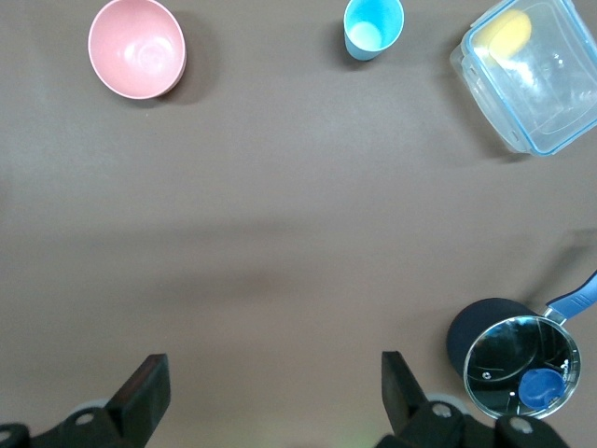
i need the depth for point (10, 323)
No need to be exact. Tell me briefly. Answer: Approximately 624 millimeters.
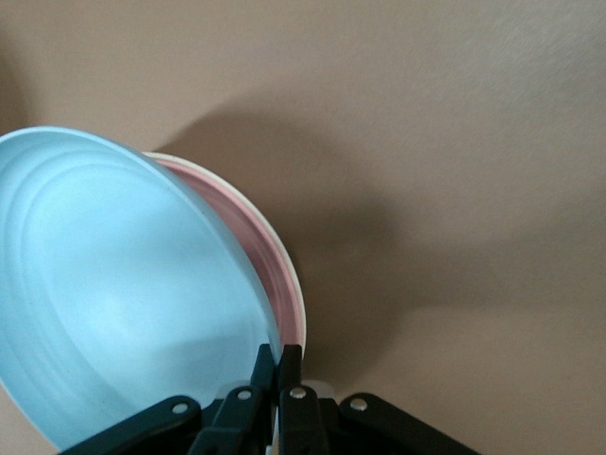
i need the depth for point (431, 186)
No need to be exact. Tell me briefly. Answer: Approximately 197 millimeters.
